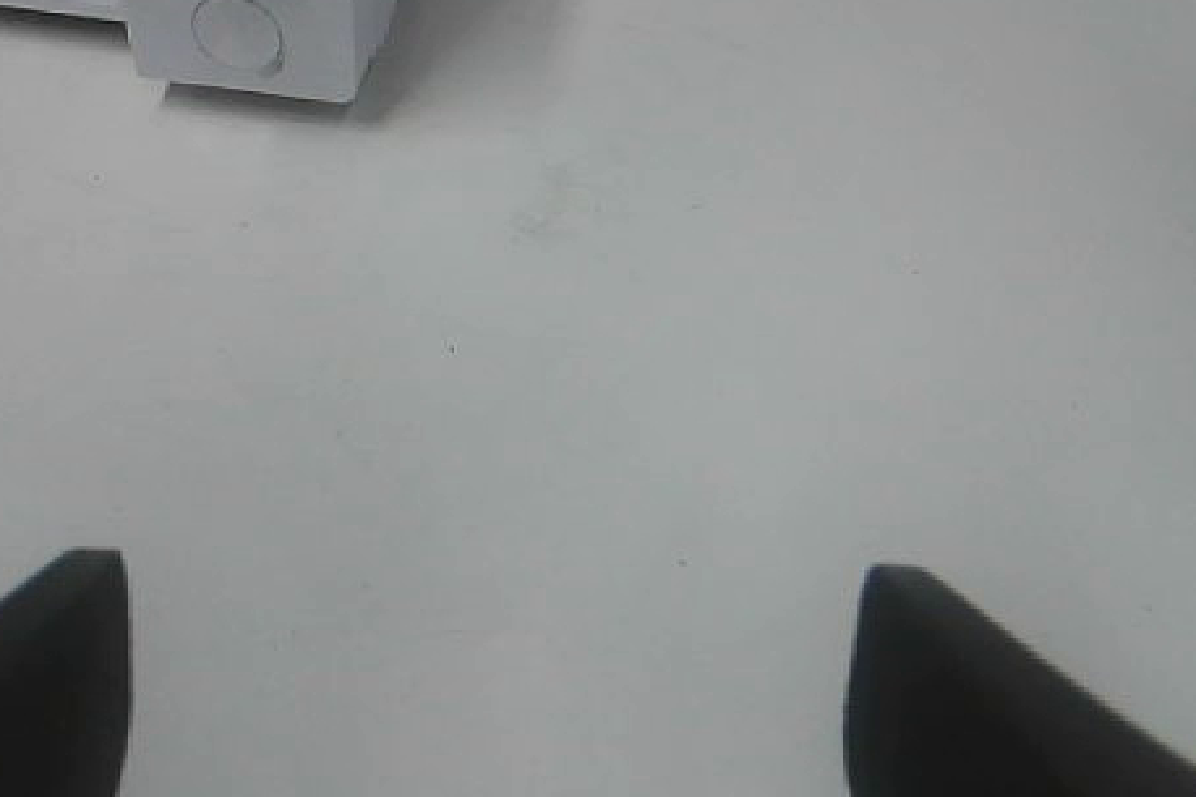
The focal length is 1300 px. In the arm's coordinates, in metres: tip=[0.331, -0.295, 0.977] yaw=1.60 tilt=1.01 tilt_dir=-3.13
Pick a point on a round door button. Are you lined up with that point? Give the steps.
Round door button: pixel (233, 30)
Where the gripper would land if lowered vertically: below the image
Offset right in the image ≈ -0.093 m
Offset up in the image ≈ 0.351 m
Image right, in the arm's axes = (cos(yaw), sin(yaw)) = (cos(1.60), sin(1.60)) = (-0.029, 1.000)
Image up, in the arm's axes = (-sin(yaw), cos(yaw)) = (-1.000, -0.029)
Move = offset right · image right + offset up · image up = -0.093 · (-0.029, 1.000) + 0.351 · (-1.000, -0.029) = (-0.348, -0.103) m
Goal = tip + move = (0.331, -0.295) + (-0.348, -0.103) = (-0.017, -0.398) m
Length of the move = √((-0.348)² + (-0.103)²) = 0.363 m
Lined up (within 0.02 m)? 0.363 ≥ 0.02, so no
